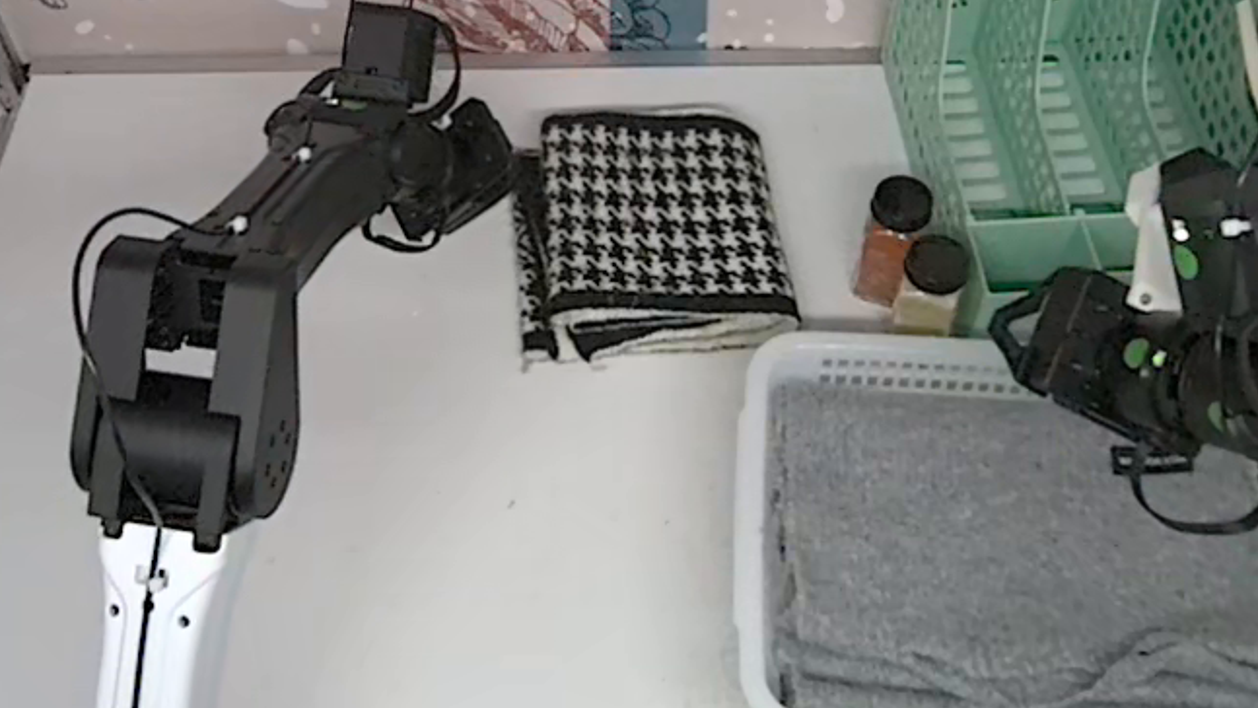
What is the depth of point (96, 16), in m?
1.245
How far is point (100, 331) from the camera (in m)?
0.666
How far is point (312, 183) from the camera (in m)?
0.773
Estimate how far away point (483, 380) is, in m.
1.031
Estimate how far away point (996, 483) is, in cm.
88.5
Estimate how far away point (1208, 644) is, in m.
0.801
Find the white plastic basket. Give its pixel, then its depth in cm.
(763, 658), 80.5 cm
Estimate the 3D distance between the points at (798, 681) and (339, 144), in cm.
40.5
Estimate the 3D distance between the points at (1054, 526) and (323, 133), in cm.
50.9
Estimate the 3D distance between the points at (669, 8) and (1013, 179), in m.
0.332
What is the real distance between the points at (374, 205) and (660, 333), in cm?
27.4
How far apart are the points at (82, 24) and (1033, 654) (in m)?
0.929
